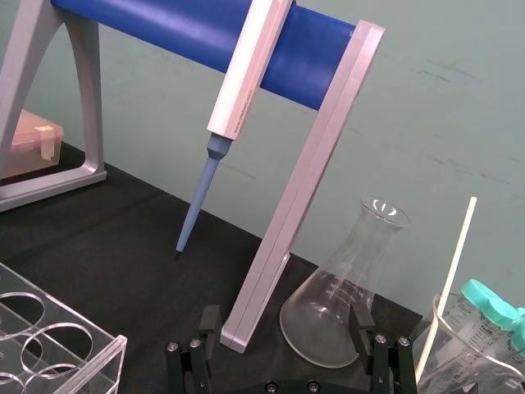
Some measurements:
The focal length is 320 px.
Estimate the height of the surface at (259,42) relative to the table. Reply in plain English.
It's 9.2 inches up.
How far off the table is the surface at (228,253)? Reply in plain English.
Its height is 0.0 inches.
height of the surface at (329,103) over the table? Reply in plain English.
It's 8.3 inches up.
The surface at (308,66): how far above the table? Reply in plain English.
It's 9.1 inches up.
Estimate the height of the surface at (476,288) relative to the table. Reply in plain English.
It's 4.6 inches up.
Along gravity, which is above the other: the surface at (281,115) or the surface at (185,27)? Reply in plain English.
The surface at (185,27) is higher.
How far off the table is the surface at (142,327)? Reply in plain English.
Its height is 0.0 inches.
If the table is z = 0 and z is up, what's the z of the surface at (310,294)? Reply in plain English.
It's 2.3 inches up.
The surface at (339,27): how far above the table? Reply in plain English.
Its height is 10.3 inches.
